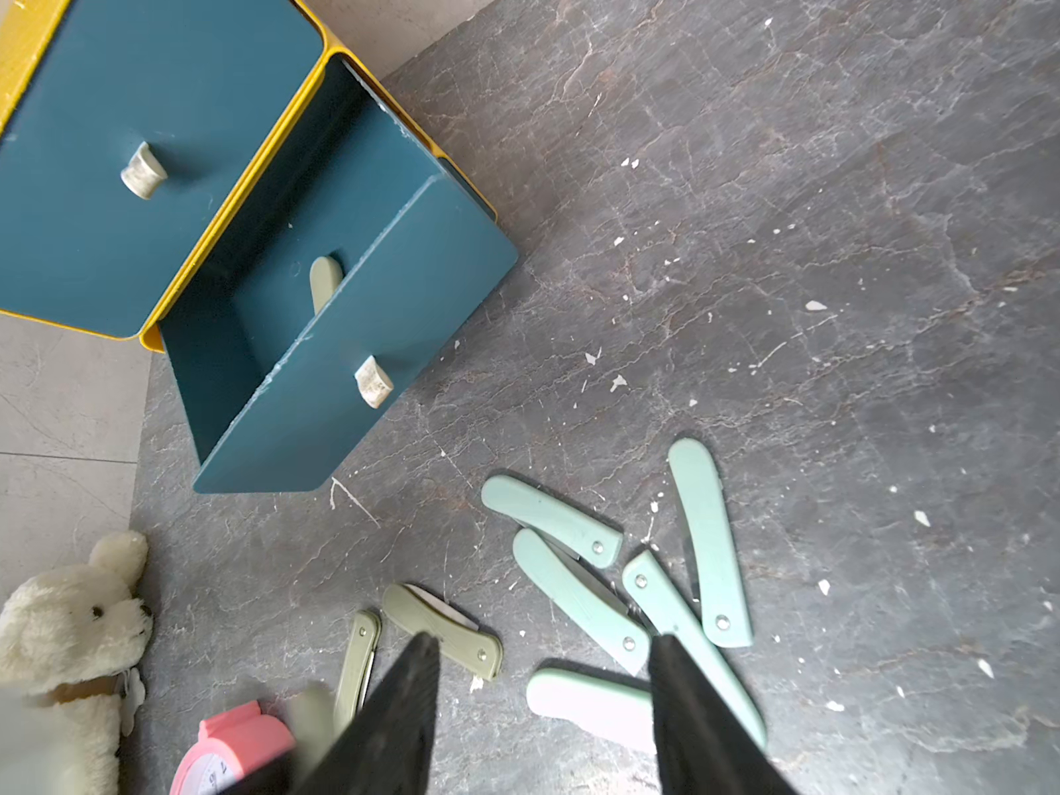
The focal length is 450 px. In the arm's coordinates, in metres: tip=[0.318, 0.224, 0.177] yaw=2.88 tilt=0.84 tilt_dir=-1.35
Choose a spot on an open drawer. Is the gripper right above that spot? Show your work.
Open drawer: pixel (348, 310)
Where the gripper would land: (692, 577)
Error right in the picture: about -0.113 m
Error up in the picture: about 0.108 m
Picture right, in the arm's axes = (cos(yaw), sin(yaw)) = (cos(2.88), sin(2.88)) = (-0.966, 0.259)
Picture up, in the arm's axes = (-sin(yaw), cos(yaw)) = (-0.259, -0.966)
Move = error right * picture right + error up * picture up = -0.113 * (-0.966, 0.259) + 0.108 * (-0.259, -0.966) = (0.081, -0.134) m
New position = tip + move = (0.318, 0.224) + (0.081, -0.134) = (0.399, 0.090) m
Distance to move = sqrt(0.081^2 + (-0.134)^2) = 0.157 m
Lined up (within 0.02 m)? 0.157 >= 0.02, so no
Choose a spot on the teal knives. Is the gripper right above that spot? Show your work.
Teal knives: pixel (580, 599)
Where the gripper would land: (692, 577)
Error right in the picture: about -0.062 m
Error up in the picture: about -0.013 m
Picture right, in the arm's axes = (cos(yaw), sin(yaw)) = (cos(2.88), sin(2.88)) = (-0.966, 0.259)
Picture up, in the arm's axes = (-sin(yaw), cos(yaw)) = (-0.259, -0.966)
Move = error right * picture right + error up * picture up = -0.062 * (-0.966, 0.259) + (-0.013) * (-0.259, -0.966) = (0.063, -0.003) m
New position = tip + move = (0.318, 0.224) + (0.063, -0.003) = (0.381, 0.221) m
Distance to move = sqrt(0.063^2 + (-0.003)^2) = 0.063 m
Lined up (within 0.02 m)? 0.063 >= 0.02, so no
